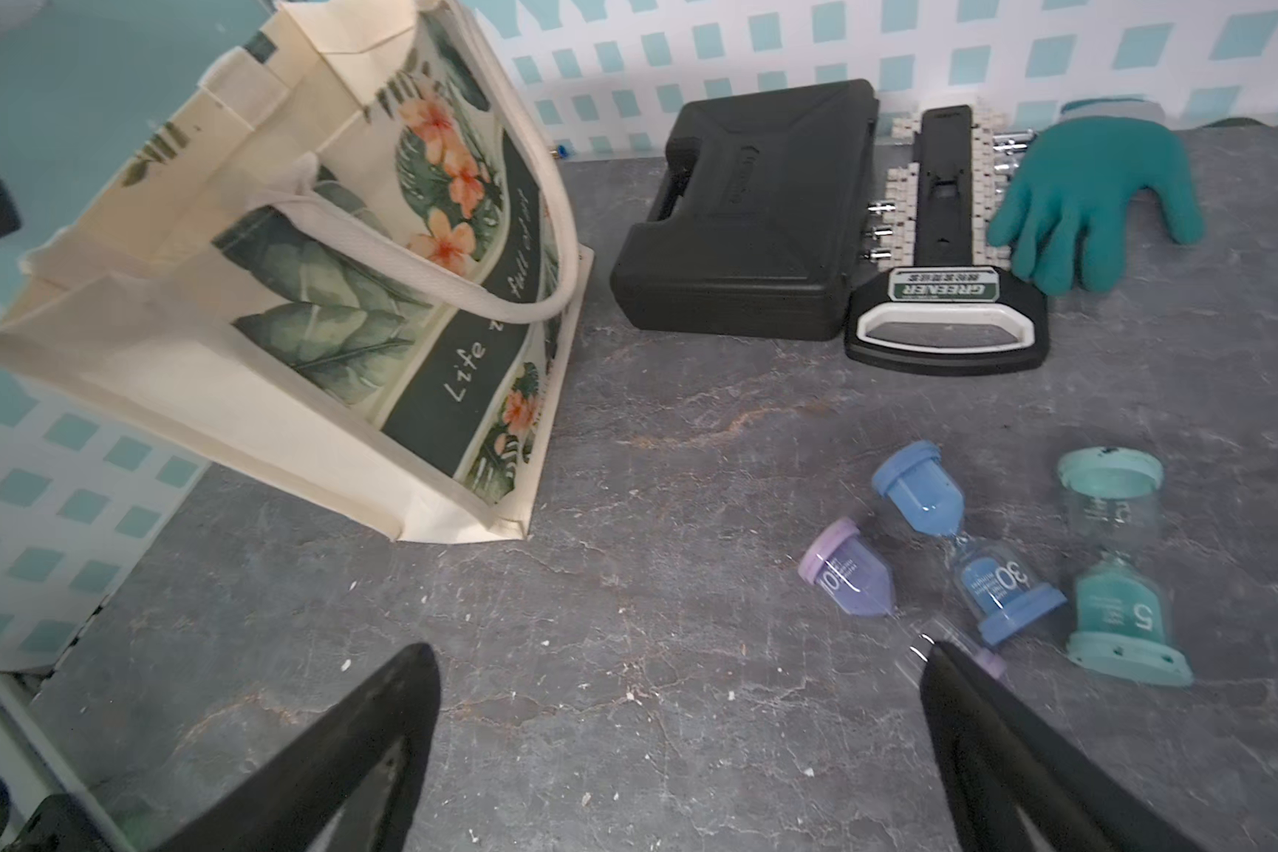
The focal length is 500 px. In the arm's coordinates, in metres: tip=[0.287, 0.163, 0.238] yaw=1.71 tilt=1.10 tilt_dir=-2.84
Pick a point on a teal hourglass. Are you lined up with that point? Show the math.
Teal hourglass: at (1115, 570)
Spot straight below the gripper: (806, 744)
Gap right in the image: about 0.159 m
Gap up in the image: about 0.064 m
Image right, in the arm's axes = (cos(yaw), sin(yaw)) = (cos(1.71), sin(1.71)) = (-0.139, 0.990)
Image up, in the arm's axes = (-sin(yaw), cos(yaw)) = (-0.990, -0.139)
Move = gap right * image right + gap up * image up = 0.159 * (-0.139, 0.990) + 0.064 * (-0.990, -0.139) = (-0.085, 0.149) m
Target = tip + move = (0.287, 0.163) + (-0.085, 0.149) = (0.202, 0.312) m
Length of the move = sqrt((-0.085)^2 + 0.149^2) = 0.172 m
Lined up (within 0.02 m)? 0.172 >= 0.02, so no
